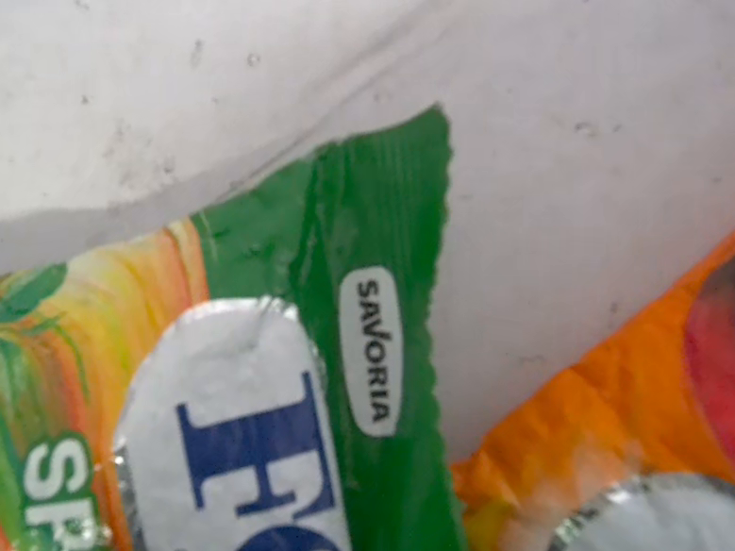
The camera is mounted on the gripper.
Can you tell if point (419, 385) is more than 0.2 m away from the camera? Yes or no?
no
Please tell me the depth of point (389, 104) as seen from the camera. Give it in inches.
4.4 in
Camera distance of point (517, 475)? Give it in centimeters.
9.3 cm
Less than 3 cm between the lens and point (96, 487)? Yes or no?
no
